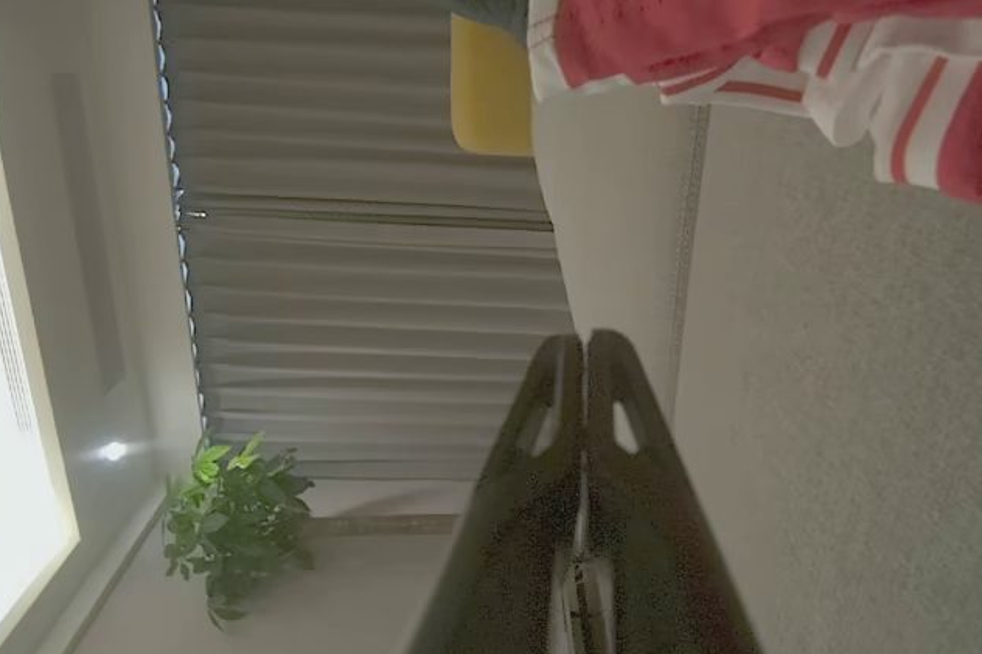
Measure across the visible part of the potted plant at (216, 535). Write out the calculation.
Real size ≈ 70.9 cm
Edge pixels: (168, 571), (299, 476)
Size in pixels = sqrt((299 - 168)^2 + (571 - 476)^2) = 162 px
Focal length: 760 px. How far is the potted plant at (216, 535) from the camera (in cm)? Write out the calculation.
Distance from the camera = focal length * real size / size in pixels = 760 * 70.9 / 162 = 332.6 cm
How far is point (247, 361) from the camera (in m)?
4.19
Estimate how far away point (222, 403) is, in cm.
426.3
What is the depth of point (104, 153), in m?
3.66
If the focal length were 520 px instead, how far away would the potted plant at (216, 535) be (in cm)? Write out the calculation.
Distance from the camera = focal length * real size / size in pixels = 520 * 70.9 / 162 = 227.6 cm
